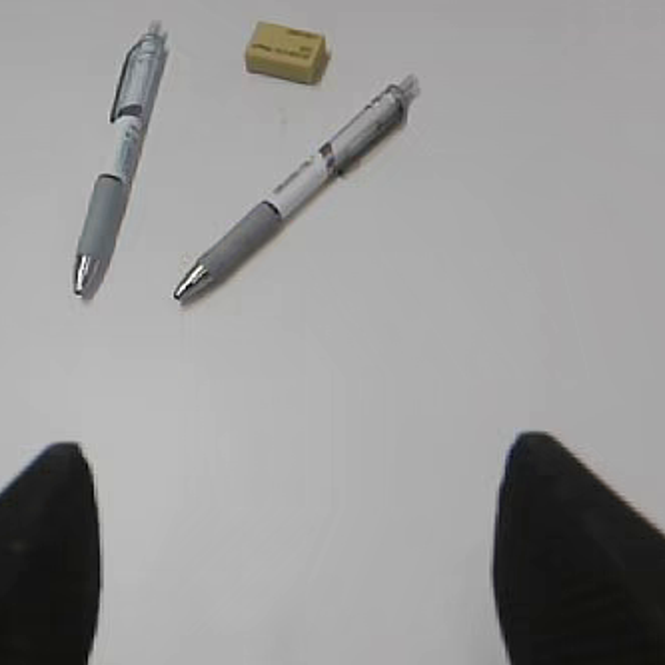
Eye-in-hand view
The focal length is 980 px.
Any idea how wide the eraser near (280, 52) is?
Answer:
About 2.3 cm, judging by the image.
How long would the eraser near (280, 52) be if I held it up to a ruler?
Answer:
Looks like 3.5 cm.
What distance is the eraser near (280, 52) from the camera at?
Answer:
Maybe 43.4 cm.
